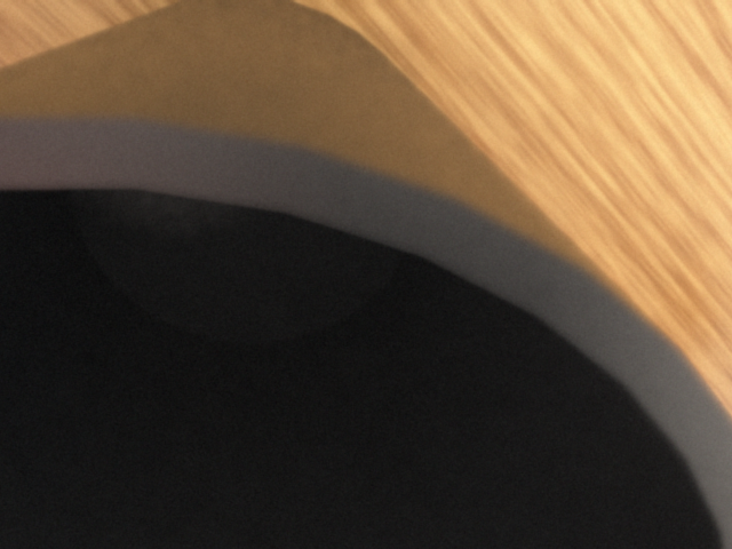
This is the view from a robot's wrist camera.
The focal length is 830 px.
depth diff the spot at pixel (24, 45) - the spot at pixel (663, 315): -2.6cm.
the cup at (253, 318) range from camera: 12.4cm.
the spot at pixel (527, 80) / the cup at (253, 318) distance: 5.2cm.
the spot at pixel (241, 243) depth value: 11.7cm.
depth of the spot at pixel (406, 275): 11.7cm.
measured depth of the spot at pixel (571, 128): 11.5cm.
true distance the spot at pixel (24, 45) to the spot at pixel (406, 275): 5.9cm.
